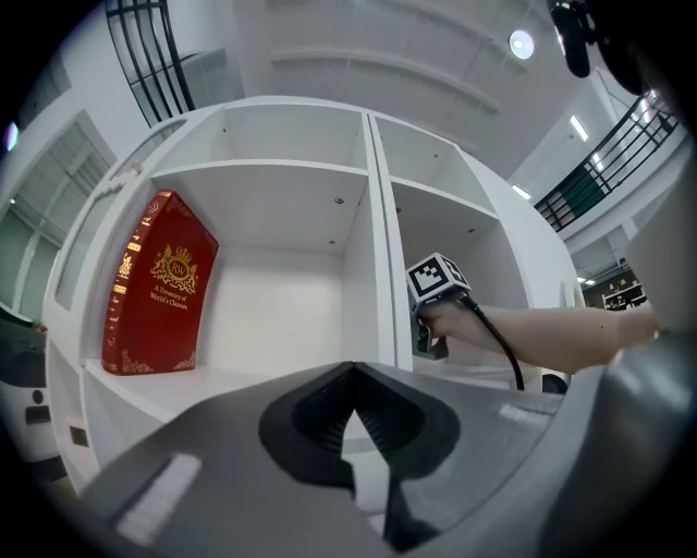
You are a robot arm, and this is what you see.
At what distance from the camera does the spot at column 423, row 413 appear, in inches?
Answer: 1.9 inches
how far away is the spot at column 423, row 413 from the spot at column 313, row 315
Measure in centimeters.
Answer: 32.9 centimeters
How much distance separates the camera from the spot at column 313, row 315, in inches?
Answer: 14.1 inches
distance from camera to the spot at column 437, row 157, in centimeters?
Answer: 40.4 centimeters
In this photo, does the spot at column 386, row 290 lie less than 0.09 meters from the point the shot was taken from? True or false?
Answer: false
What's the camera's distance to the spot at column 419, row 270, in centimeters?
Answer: 25.5 centimeters
